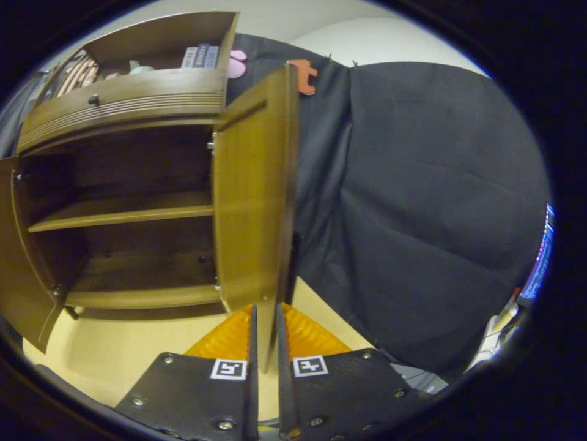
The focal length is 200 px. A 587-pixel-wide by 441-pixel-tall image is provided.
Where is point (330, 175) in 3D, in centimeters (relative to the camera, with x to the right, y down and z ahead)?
(20.0, -26.6, 99.6)

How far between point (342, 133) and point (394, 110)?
1.102 feet

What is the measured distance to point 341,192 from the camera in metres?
1.04

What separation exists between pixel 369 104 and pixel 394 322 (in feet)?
4.09

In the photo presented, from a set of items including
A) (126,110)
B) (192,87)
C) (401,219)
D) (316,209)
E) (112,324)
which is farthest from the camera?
(316,209)

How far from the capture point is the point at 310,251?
46.21 inches

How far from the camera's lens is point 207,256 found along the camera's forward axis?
2.340 feet

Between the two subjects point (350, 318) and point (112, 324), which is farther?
point (350, 318)

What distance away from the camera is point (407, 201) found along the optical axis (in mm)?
719

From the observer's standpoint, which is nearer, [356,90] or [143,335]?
[143,335]

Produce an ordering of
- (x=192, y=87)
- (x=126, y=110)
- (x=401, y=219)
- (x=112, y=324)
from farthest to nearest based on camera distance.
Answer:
(x=401, y=219) → (x=112, y=324) → (x=192, y=87) → (x=126, y=110)

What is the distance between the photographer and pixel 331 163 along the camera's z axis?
38.62 inches

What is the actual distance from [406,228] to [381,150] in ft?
1.33

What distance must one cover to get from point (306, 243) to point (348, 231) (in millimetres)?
258

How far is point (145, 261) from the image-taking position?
58.9cm

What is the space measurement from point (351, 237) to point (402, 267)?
0.34 metres

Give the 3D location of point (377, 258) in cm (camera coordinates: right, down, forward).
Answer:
(41.6, 20.1, 88.0)

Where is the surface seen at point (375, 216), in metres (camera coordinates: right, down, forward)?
(0.388, -0.023, 0.872)

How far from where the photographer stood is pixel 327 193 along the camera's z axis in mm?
1026

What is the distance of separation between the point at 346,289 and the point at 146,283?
107.4cm

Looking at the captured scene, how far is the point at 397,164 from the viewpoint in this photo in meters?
0.73

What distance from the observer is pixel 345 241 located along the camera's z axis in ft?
3.56

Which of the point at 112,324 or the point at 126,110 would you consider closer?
the point at 126,110
